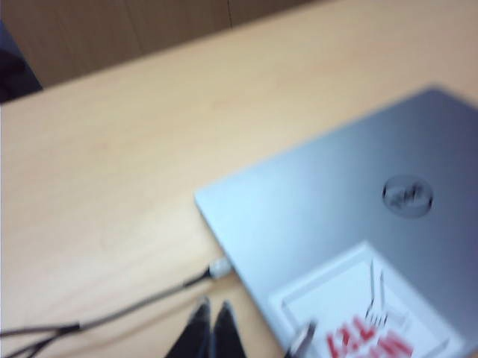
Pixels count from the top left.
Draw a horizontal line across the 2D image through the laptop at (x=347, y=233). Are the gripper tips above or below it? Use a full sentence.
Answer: In the 2D image, the gripper tips are below the laptop at (x=347, y=233).
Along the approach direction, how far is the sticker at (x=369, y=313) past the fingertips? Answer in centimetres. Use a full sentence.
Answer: For the fingertips to be even with the sticker at (x=369, y=313), the arm must advance 9.5 cm.
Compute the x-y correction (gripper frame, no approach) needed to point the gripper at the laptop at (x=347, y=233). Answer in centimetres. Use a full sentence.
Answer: The alignment correction needed for the laptop at (x=347, y=233) in the gripper frame is 9.2 cm to the right and 9.4 cm down.
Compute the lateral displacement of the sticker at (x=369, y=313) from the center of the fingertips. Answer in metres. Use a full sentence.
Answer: Lining my fingers up with the sticker at (x=369, y=313) takes a sideways move of 0.093 m to the right.
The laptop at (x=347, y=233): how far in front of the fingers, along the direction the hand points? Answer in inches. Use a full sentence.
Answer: The gripper's remaining advance to be level with the laptop at (x=347, y=233) is 6.3 in.
